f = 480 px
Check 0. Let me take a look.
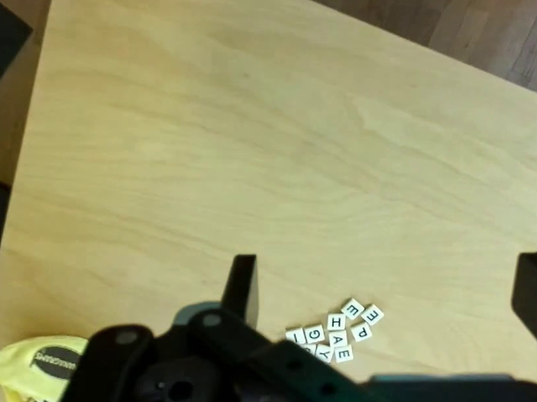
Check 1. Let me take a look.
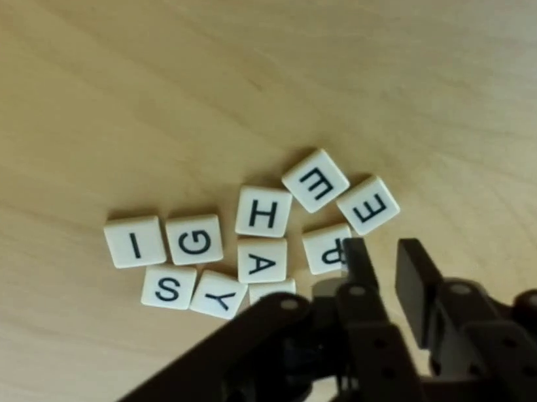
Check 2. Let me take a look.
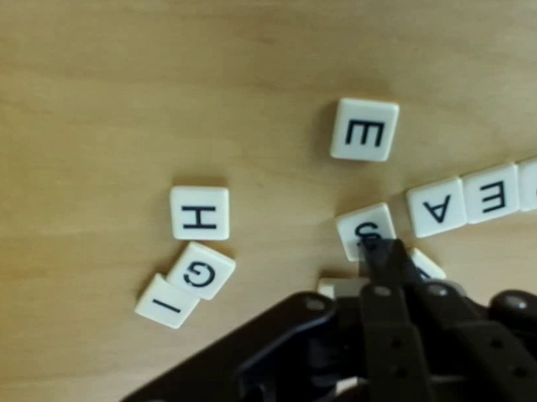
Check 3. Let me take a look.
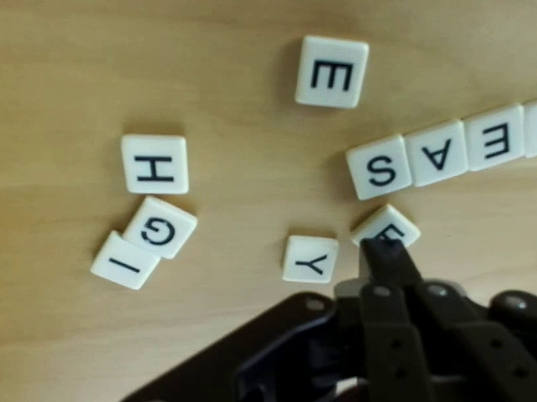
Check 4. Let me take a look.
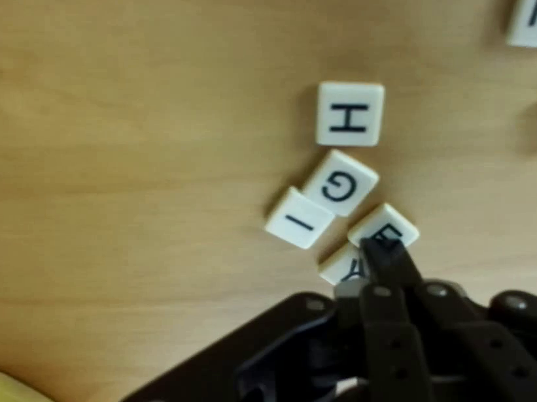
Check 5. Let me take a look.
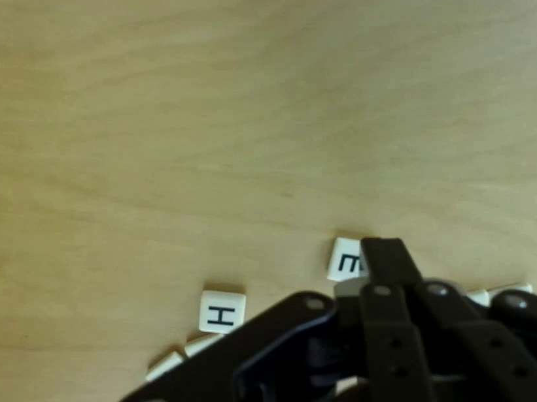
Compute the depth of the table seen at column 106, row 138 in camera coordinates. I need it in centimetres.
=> About 18.4cm.
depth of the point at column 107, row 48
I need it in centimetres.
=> I'd estimate 17.2cm.
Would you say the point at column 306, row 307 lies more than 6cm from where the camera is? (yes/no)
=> yes
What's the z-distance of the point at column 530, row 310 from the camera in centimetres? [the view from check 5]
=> I'd say 11.2cm.
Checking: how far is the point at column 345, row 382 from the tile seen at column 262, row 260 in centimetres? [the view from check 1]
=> Just about 8.1cm.
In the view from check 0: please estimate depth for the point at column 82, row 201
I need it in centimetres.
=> Around 47.9cm.
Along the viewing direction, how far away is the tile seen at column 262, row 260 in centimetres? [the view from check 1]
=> It's about 18.6cm away.
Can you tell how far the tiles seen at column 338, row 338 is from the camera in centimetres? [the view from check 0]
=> Depth: 51.9cm.
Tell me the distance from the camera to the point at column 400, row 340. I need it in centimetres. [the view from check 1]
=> Looks like 9.6cm.
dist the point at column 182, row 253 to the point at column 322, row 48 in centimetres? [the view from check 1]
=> Around 8.9cm.
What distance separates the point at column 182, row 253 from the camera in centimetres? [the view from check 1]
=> Somewhere near 18.2cm.
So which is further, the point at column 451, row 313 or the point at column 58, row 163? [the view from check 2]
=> It's the point at column 58, row 163.
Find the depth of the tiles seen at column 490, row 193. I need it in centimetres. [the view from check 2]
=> 15.9cm, roughly.
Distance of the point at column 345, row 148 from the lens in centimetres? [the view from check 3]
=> Looks like 15.5cm.
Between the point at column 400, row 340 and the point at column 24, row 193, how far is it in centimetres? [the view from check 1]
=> Straight line: 13.5cm.
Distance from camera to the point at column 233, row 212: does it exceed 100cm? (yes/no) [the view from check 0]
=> no
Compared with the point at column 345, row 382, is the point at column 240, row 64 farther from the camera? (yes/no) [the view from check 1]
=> yes
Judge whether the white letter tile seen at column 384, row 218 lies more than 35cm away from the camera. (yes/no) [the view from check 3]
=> no
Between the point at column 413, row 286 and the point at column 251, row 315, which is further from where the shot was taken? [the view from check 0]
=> The point at column 413, row 286 is further.
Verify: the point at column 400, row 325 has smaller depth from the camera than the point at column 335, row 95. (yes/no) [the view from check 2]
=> yes
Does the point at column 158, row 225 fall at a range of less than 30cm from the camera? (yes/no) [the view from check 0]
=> no
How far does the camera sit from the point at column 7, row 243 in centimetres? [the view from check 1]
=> It's roughly 17.7cm from the lens.
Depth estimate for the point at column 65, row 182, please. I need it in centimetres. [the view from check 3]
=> The point at column 65, row 182 sits about 15.7cm away.
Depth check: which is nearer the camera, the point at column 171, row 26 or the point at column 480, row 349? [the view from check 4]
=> Should be the point at column 480, row 349.
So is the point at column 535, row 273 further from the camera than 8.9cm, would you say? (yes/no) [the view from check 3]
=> yes
